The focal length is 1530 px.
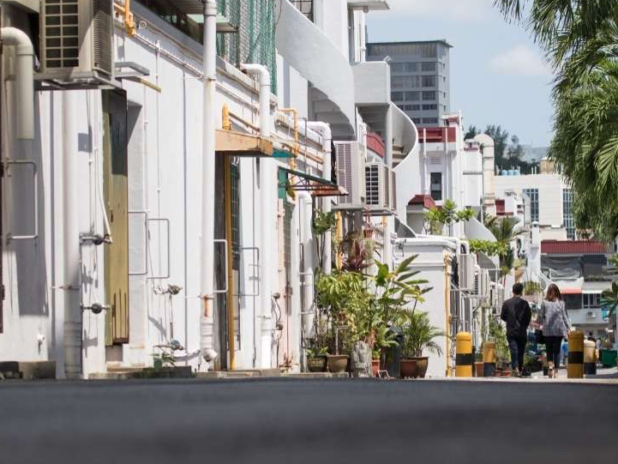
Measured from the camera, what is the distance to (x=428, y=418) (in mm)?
7258

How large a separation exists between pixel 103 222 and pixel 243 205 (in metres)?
7.78

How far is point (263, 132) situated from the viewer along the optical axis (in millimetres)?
24210

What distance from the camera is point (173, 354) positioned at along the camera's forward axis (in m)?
20.5

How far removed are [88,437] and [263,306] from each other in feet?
62.3

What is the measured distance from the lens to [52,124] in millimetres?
16525

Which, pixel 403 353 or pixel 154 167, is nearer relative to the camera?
pixel 154 167

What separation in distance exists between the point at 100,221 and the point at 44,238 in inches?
49.0

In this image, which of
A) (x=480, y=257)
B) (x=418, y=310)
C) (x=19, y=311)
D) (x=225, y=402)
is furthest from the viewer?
(x=480, y=257)

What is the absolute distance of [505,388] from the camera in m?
12.2

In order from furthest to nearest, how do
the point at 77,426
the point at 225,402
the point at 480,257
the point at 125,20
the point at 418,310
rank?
1. the point at 480,257
2. the point at 418,310
3. the point at 125,20
4. the point at 225,402
5. the point at 77,426

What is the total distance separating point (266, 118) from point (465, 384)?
11827 mm

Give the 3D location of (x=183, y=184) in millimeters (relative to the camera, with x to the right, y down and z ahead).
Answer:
(-1791, -670, 21851)

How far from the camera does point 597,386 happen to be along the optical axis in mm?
14362

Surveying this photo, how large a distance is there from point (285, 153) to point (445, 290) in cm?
1904

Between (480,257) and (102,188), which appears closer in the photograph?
(102,188)

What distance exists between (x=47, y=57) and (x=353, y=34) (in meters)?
34.4

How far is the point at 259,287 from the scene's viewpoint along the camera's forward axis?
2520cm

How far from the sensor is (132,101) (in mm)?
19565

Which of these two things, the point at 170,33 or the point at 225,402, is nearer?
the point at 225,402

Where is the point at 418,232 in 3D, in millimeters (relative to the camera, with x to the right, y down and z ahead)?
(5216, 41, 72855)

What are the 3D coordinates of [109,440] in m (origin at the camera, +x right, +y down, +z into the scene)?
(-0.72, 0.75, 5.53)

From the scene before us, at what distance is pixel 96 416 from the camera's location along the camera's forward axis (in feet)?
22.5
